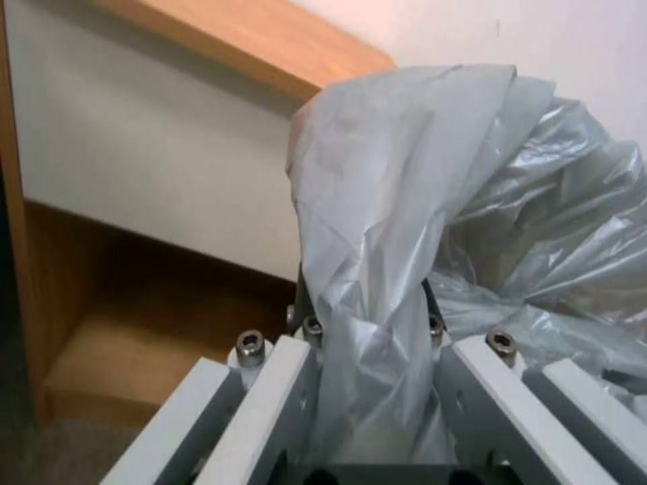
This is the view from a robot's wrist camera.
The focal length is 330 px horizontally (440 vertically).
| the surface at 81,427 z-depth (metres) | 0.452 |
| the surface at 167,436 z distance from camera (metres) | 0.068 |
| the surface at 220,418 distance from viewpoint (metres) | 0.081 |
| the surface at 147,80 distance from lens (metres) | 0.260 |
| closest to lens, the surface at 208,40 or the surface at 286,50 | surface at 208,40 |
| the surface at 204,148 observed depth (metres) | 0.286 |
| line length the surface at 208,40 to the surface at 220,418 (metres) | 0.215 |
